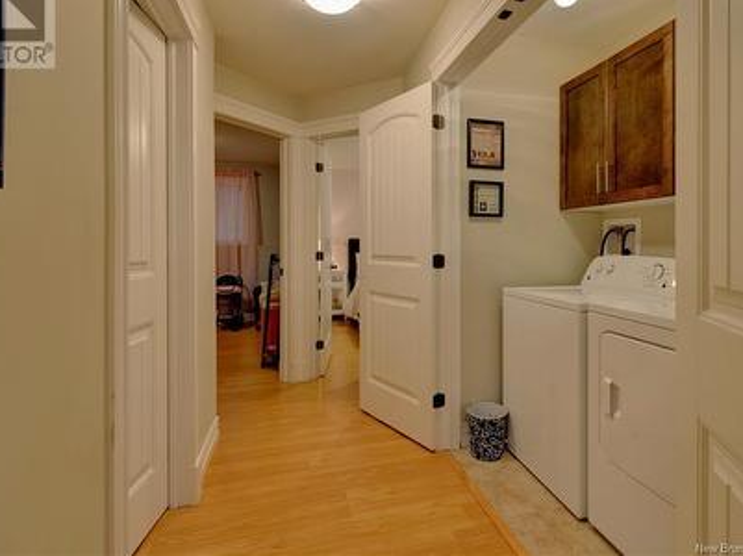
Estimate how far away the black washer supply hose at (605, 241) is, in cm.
244.9
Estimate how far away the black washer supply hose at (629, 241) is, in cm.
232.3
